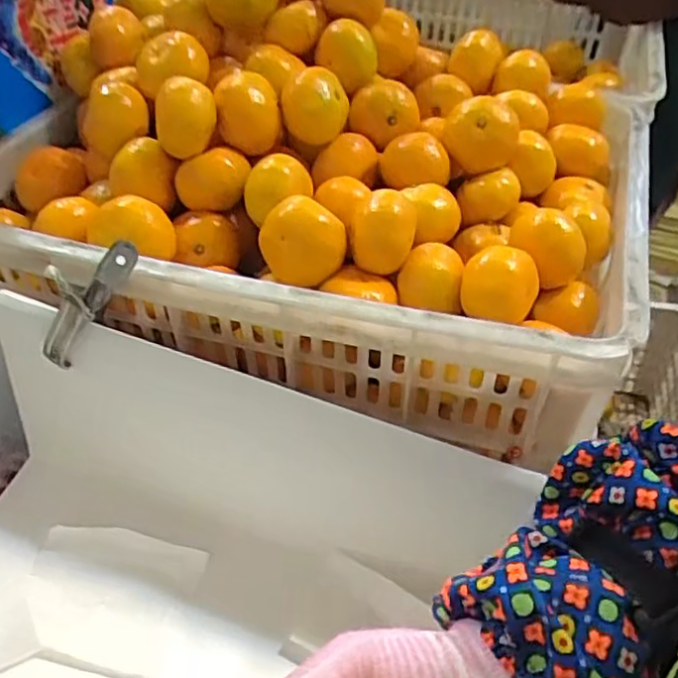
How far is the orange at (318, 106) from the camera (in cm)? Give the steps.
Edges: (316, 66), (316, 147)
Real span ≈ 7.1 cm
Apparent span = 147 − 66 = 81 px
Focal length ≈ 640 px
Depth = focal length × real span ÷ apparent span = 640 × 7.1 ÷ 81 = 56.1 cm
